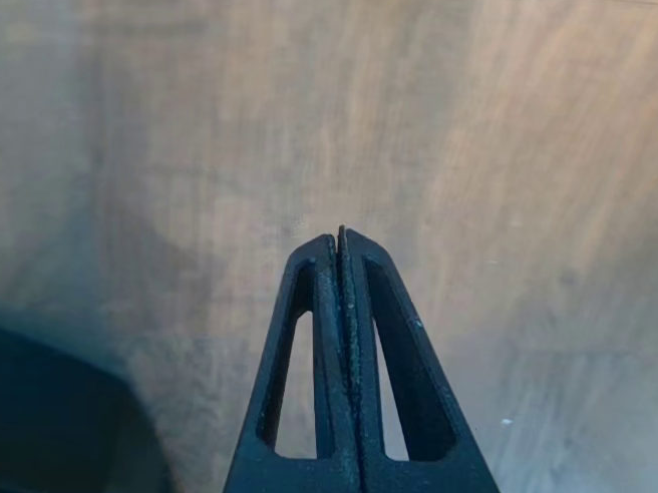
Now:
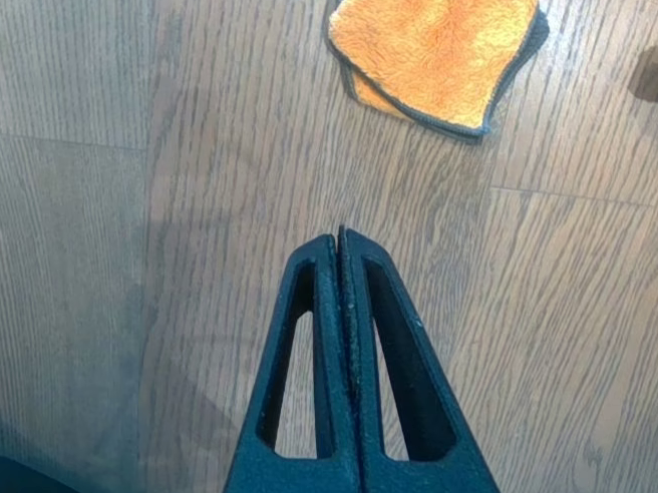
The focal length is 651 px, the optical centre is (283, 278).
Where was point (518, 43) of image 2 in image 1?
out of view
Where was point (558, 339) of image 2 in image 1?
[543, 161]
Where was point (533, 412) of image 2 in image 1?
[511, 238]
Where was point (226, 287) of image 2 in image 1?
[177, 119]
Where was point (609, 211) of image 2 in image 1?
[613, 13]
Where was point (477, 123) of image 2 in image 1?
out of view
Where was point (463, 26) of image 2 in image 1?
out of view
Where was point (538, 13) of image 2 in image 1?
out of view
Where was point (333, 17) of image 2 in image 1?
out of view
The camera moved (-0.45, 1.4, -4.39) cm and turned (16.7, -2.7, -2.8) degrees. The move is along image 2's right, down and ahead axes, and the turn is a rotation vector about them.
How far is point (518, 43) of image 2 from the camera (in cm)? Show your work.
Match in image 1: out of view, so can't triangulate
Depth: about 41.4 cm
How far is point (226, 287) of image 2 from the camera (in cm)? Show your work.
Match in image 1: (177, 119)
Lens distortion: small
With the camera's turn undone = (177, 119) rotated by (-16.7, 2.7, 2.8) degrees = (214, 308)
Shift in y = 308 - 287 = 21 px
Pixels from centre = 308 - 278 = 30 px
Depth = (focal length * move down - pixels from centre * move ahead) / shift = (651 * 1.4 - 30 * (-4.39)) / 21 = (911.4 - (-131.7)) / 21 = 1043.1 / 21 = 49.7 cm
